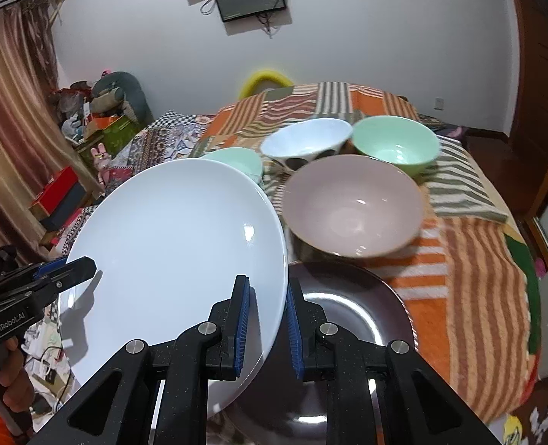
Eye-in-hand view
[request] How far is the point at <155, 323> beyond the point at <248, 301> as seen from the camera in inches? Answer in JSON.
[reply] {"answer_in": 1.0}
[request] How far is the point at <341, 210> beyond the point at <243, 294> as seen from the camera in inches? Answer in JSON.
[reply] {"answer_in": 7.6}
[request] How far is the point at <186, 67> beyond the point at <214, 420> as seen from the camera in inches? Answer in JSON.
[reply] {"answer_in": 43.6}
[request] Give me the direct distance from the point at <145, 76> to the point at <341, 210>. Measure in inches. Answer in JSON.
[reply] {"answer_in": 70.2}
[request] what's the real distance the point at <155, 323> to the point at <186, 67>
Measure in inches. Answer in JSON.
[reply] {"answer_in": 66.5}
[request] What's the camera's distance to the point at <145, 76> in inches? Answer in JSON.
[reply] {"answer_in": 50.9}
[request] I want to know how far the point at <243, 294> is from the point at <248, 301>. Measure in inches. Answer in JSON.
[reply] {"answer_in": 0.3}
